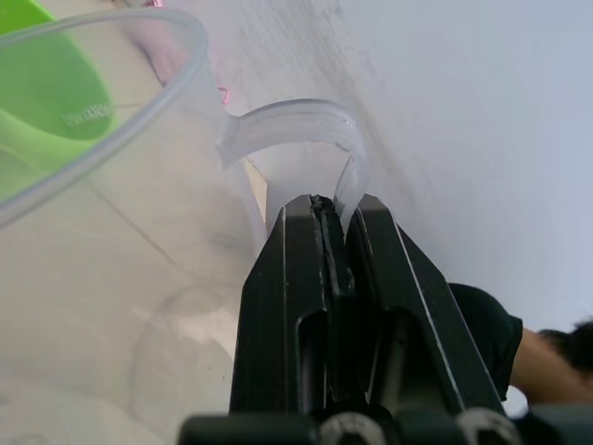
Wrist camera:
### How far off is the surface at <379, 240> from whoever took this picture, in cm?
That's 6.5 cm.

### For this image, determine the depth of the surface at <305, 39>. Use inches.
The surface at <305, 39> sits about 23.9 in away.

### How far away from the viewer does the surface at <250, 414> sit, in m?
Looks like 0.049 m.

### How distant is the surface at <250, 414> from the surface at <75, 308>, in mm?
Straight line: 175 mm.

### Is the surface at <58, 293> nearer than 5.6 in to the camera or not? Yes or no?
no

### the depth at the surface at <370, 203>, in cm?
That's 7.7 cm.

